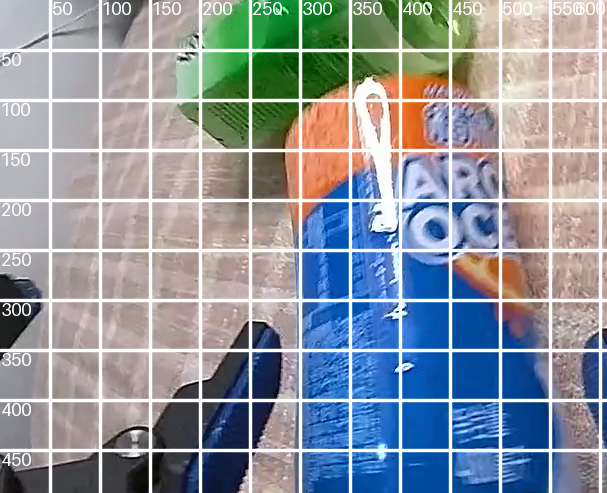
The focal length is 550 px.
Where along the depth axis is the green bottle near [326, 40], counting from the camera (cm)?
17.5 cm.

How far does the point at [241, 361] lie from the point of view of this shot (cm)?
10.4 cm.

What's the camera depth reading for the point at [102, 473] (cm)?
7.3 cm.

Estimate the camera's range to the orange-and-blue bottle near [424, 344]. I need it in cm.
10.0 cm.

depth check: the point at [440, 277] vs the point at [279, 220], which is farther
The point at [279, 220].

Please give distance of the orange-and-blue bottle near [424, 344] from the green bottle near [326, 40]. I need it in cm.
11.6 cm.

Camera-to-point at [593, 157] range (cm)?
14.7 cm.

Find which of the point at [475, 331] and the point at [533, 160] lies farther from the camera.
The point at [533, 160].

